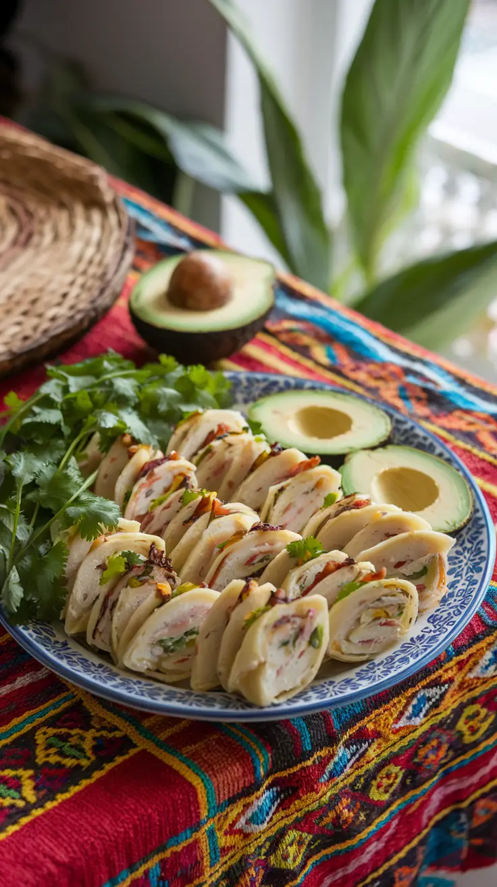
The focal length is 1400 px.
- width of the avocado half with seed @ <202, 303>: 7.1 centimeters.
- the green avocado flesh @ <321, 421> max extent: 8.5 centimeters.
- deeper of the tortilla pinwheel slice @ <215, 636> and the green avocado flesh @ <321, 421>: The green avocado flesh.
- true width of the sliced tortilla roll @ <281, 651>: 4.1 centimeters.
